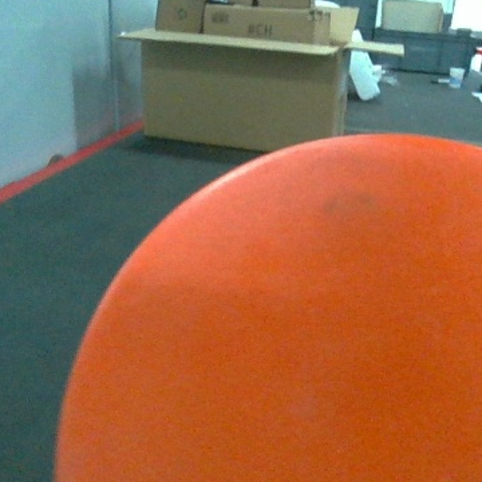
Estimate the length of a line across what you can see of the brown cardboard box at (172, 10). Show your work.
True size ≈ 11.5 cm
Opposite edges: (156, 8), (203, 15)
Size in pixels = √((203 − 156)² + (15 − 8)²) = 48 px
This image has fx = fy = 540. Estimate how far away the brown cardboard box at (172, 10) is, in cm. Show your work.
Distance = focal length × true size / size in pixels = 540 × 11.5 / 48 = 129.4 cm
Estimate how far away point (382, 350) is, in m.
0.07
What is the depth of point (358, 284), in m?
0.08
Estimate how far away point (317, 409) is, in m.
0.07
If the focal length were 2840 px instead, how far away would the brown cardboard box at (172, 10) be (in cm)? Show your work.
Distance = focal length × true size / size in pixels = 2840 × 11.5 / 48 = 680.4 cm
